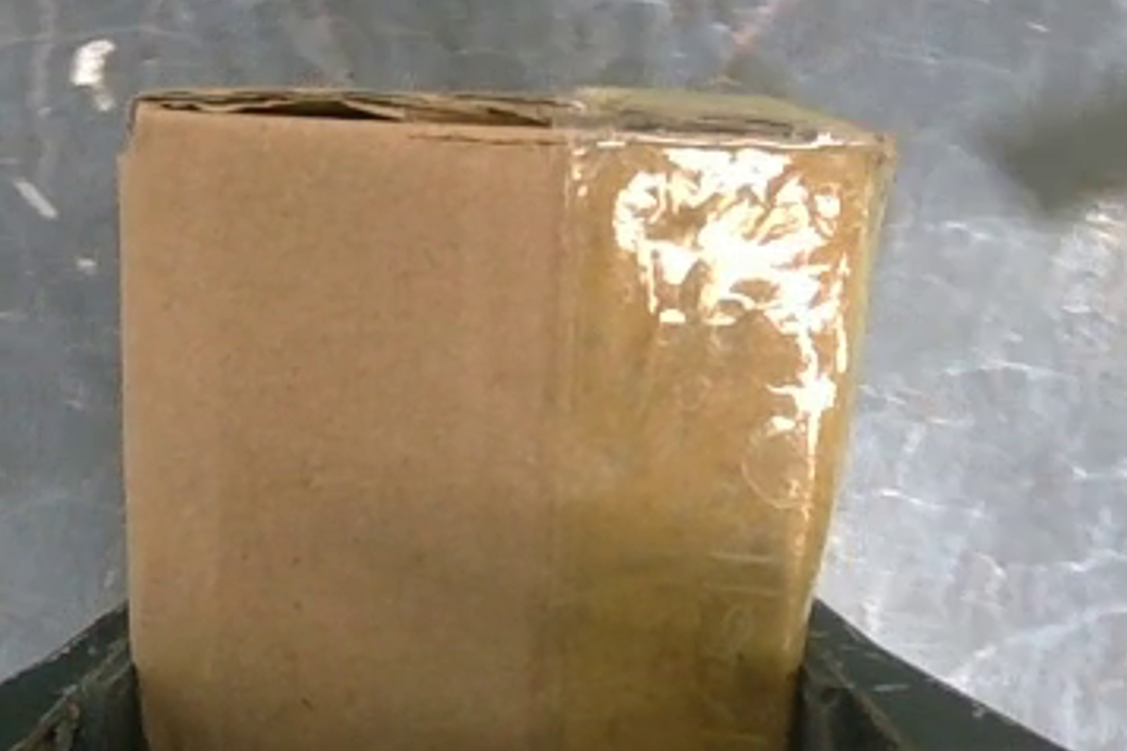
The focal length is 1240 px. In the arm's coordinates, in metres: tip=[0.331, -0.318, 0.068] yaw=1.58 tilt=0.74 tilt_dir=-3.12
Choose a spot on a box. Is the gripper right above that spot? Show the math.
Box: at (490, 367)
Going straight down, the gripper lands at: (467, 587)
Error right in the picture ≈ 0.003 m
Error up in the picture ≈ 0.030 m
Picture right, in the arm's axes = (cos(yaw), sin(yaw)) = (cos(1.58), sin(1.58)) = (-0.009, 1.000)
Picture up, in the arm's axes = (-sin(yaw), cos(yaw)) = (-1.000, -0.009)
Move = error right × picture right + error up × picture up = 0.003 × (-0.009, 1.000) + 0.030 × (-1.000, -0.009) = (-0.030, 0.003) m
New position = tip + move = (0.331, -0.318) + (-0.030, 0.003) = (0.301, -0.315) m
Distance to move = √((-0.030)² + 0.003²) = 0.030 m
Lined up (within 0.02 m)? 0.030 ≥ 0.02, so no
